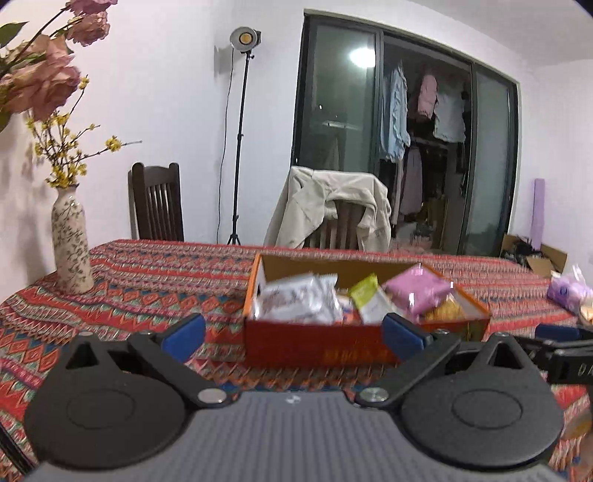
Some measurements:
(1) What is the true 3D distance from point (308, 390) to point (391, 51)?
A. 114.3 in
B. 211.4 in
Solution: A
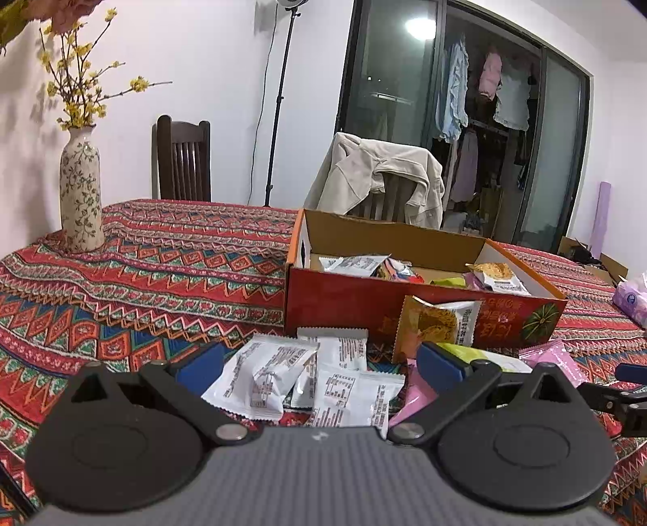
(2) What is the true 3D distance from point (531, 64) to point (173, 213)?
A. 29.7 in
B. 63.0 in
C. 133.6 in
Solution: C
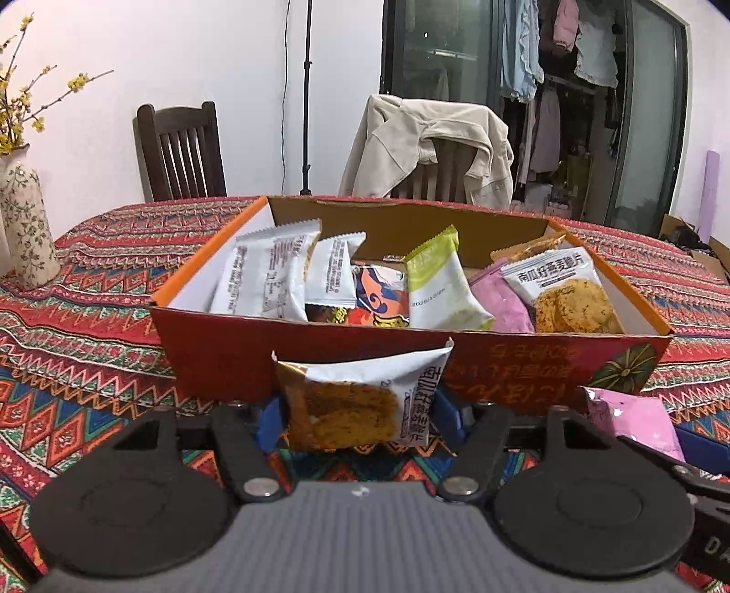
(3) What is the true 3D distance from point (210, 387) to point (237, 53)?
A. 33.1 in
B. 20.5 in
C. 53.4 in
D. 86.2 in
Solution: C
